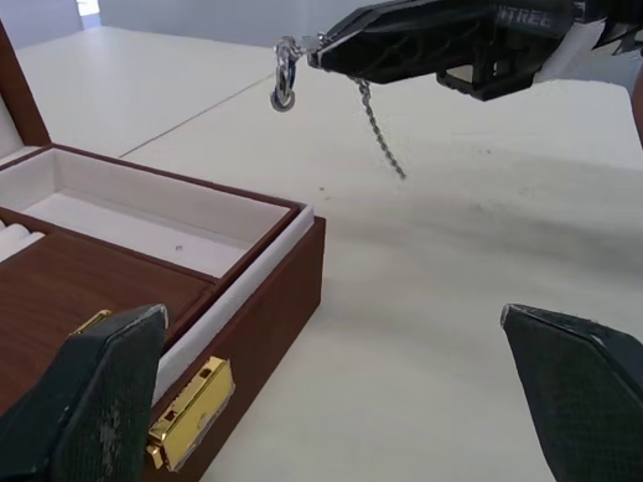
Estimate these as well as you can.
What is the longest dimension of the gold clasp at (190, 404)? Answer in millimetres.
Approx. 37 millimetres
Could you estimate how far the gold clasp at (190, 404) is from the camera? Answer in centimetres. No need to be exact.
Approx. 14 centimetres
